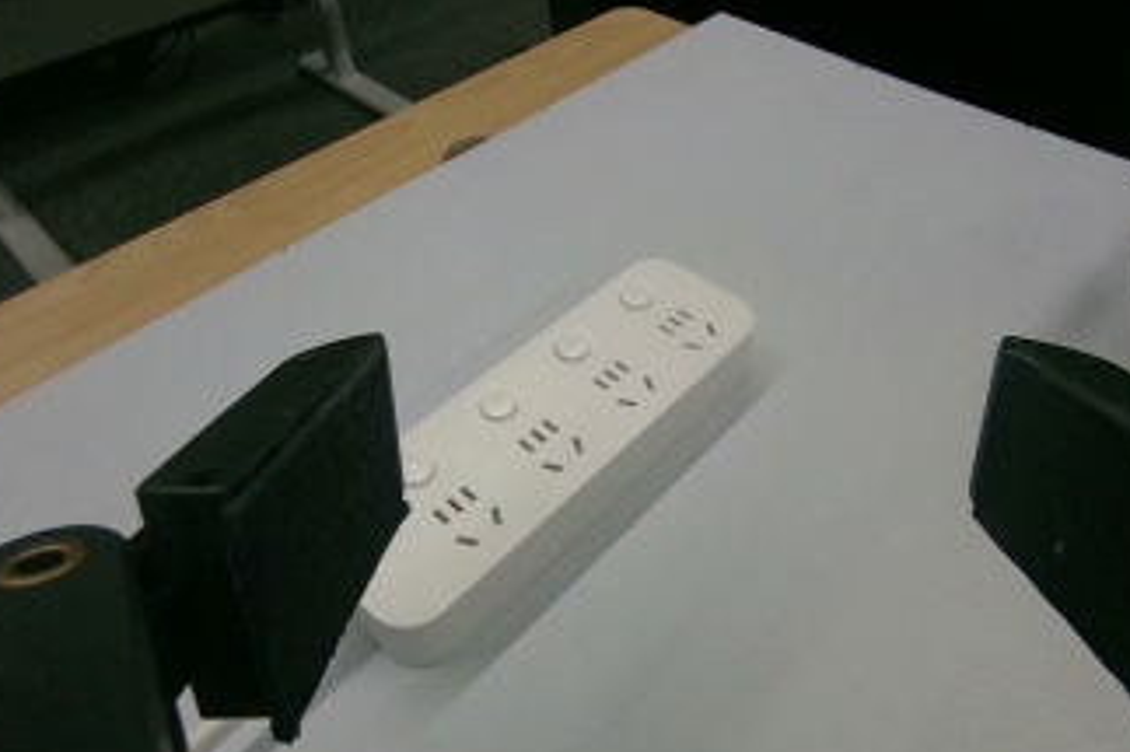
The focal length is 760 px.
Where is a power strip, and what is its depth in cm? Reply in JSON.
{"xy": [547, 438], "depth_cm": 29.4}
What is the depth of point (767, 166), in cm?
47.3
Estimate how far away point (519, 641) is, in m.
0.27
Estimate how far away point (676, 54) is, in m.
0.57
